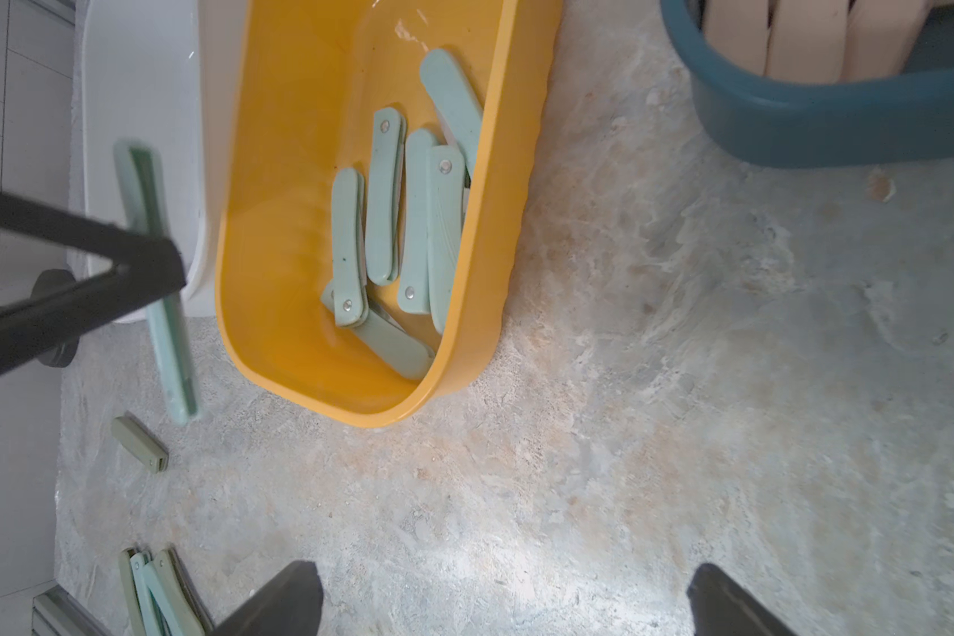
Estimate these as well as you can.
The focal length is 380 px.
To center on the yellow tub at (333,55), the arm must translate left.
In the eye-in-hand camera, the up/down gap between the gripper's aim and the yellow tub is 14.0 cm up.
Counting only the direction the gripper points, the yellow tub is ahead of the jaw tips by 23.1 cm.
